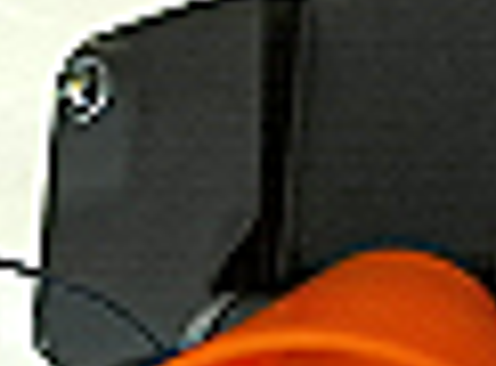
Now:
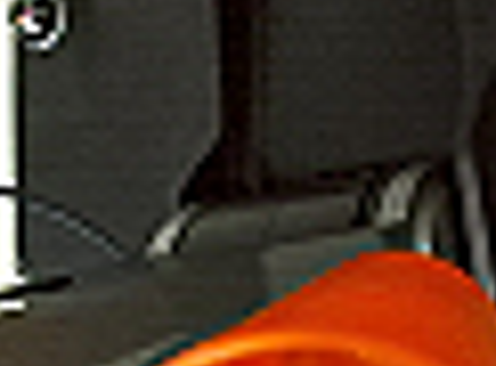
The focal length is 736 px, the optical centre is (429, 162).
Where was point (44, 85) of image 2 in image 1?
[79, 159]
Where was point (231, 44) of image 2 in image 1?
[275, 133]
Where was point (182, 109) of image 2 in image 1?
[220, 194]
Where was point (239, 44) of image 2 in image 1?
[283, 134]
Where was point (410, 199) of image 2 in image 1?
hidden
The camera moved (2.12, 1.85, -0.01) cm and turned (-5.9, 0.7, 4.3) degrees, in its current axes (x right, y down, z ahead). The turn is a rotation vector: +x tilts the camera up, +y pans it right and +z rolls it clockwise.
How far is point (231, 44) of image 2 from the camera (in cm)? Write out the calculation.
Match in image 1: (275, 133)
Lens distortion: small
Corrected for the turn = (275, 133) rotated by (5.9, -0.7, -4.3) degrees = (260, 69)
Disparity in x = 260 - 231 = 29 px
Pixels from centre = 260 - 429 = -169 px
Depth = (focal length * move right - pixels from centre * move ahead) / disparity = (736 * 2.12 - (-169) * (-0.01)) / 29 = (1560.32 - 1.69) / 29 = 1558.63 / 29 = 53.7 cm
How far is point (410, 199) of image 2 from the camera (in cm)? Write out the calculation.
Match in image 1: hidden, so can't triangulate
Depth by eye ≈ 36.5 cm
